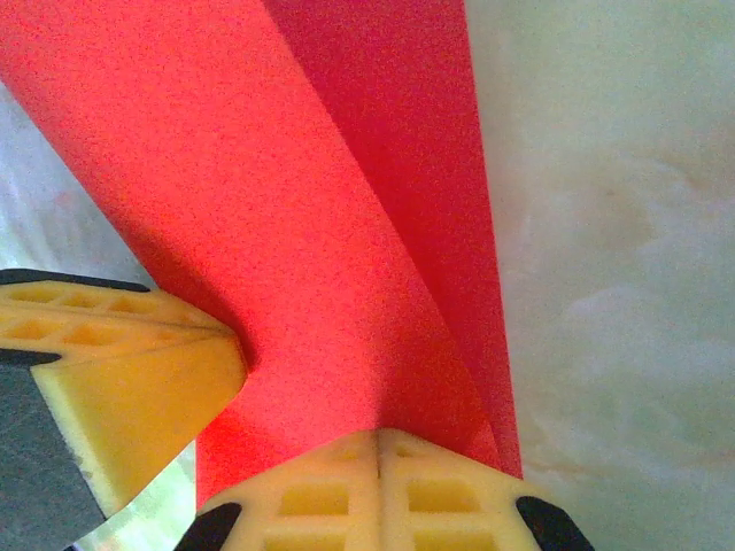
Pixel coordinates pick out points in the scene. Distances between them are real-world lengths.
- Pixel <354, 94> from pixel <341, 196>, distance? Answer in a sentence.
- The segment joining pixel <354, 94> and pixel <341, 196> has a length of 17 millimetres.
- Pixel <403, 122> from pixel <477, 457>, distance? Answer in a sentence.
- The segment joining pixel <403, 122> and pixel <477, 457> has a length of 58 millimetres.
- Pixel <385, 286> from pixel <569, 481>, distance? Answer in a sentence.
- The segment joining pixel <385, 286> and pixel <569, 481> has a length of 43 millimetres.
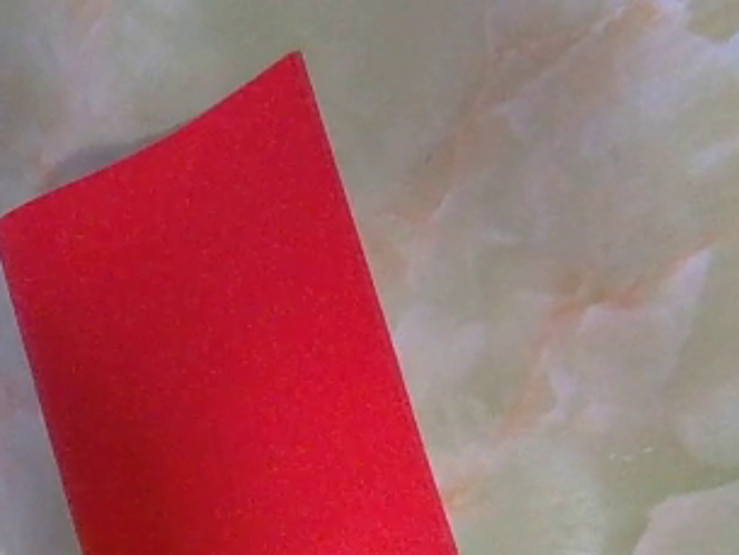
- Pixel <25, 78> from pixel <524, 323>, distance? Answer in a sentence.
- The segment joining pixel <25, 78> and pixel <524, 323> has a length of 147 millimetres.
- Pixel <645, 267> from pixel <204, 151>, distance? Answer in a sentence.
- The segment joining pixel <645, 267> and pixel <204, 151> has a length of 94 millimetres.
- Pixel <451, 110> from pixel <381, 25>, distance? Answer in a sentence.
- The segment joining pixel <451, 110> and pixel <381, 25> has a length of 19 millimetres.
